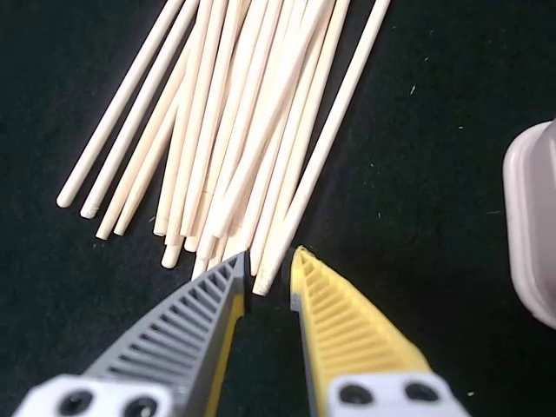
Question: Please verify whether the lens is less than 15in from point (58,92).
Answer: Yes.

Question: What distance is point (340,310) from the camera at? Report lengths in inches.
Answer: 4.0in.

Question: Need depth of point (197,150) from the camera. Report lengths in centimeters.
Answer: 15.5cm.

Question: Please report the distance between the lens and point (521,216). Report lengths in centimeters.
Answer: 13.2cm.

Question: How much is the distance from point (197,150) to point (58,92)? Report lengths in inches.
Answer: 3.0in.

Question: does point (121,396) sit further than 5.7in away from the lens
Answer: No.

